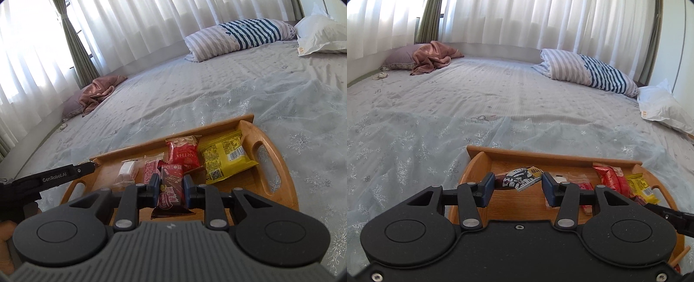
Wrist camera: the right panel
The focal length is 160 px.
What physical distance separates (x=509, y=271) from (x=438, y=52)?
125.0 centimetres

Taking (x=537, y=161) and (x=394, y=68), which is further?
(x=394, y=68)

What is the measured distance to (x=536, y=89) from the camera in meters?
0.692

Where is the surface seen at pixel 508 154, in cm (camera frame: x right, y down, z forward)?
(-1.8, 2.7, 25.7)

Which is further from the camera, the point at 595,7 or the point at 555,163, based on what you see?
the point at 595,7

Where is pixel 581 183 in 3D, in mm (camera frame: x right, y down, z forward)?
(97, 74, 236)

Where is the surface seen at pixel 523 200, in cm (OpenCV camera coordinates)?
(0.4, 8.4, 20.6)

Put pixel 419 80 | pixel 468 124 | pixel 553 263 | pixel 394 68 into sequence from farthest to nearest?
pixel 394 68 > pixel 419 80 > pixel 468 124 > pixel 553 263

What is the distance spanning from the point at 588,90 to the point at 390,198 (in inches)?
41.04

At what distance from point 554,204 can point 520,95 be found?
512mm

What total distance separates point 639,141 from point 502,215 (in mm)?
501

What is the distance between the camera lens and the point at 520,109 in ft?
1.508

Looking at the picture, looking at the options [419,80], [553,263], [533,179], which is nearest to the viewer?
[553,263]

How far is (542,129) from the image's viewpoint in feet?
1.228

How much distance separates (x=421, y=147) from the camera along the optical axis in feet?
0.749

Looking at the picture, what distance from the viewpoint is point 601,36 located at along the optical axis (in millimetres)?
1239

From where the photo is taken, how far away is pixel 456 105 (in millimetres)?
428

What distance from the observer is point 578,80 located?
1.013 metres

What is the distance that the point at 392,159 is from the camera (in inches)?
7.13

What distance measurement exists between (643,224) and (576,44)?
1618 millimetres

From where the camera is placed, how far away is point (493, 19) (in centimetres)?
117.8

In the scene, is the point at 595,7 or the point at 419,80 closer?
the point at 419,80

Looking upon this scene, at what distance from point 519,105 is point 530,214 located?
1.160 feet
